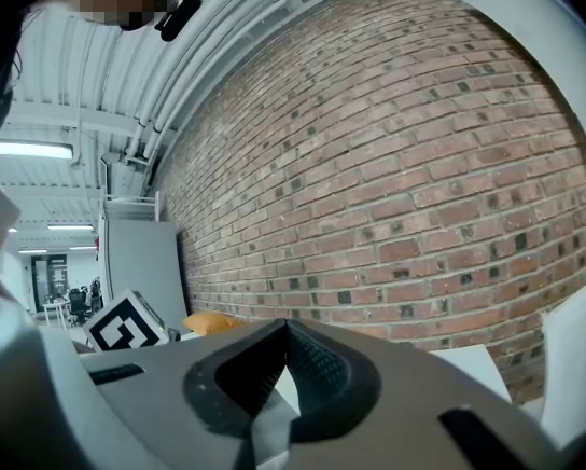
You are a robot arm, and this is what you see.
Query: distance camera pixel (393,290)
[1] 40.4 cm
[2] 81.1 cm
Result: 1
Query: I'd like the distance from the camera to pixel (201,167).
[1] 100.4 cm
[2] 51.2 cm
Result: 1
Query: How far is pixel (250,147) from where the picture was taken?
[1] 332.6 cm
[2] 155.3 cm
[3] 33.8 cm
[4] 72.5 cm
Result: 4
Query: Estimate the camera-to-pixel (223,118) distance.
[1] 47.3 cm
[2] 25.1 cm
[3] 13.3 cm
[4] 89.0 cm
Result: 4
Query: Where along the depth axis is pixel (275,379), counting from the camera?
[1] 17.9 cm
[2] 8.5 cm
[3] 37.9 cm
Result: 2
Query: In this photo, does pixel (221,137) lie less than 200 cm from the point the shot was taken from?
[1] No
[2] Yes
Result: 2
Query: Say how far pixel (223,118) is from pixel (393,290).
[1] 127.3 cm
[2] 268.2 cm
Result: 1
